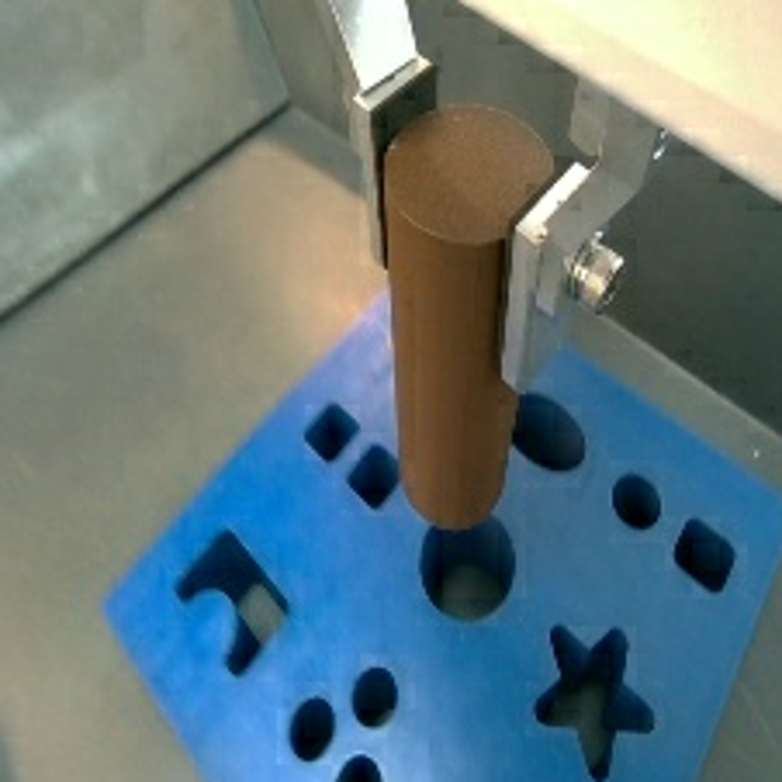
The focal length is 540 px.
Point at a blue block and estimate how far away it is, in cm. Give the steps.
Location: (333, 666)
Edges: (183, 511), (717, 714)
Size in pixels = √((717 − 183)² + (714 − 511)²) = 571 px
Actual size ≈ 24.6 cm
Depth = focal length × actual size ÷ size in pixels = 540 × 24.6 ÷ 571 = 23.3 cm
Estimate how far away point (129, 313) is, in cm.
41.2
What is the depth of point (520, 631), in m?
0.229
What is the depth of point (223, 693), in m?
0.224
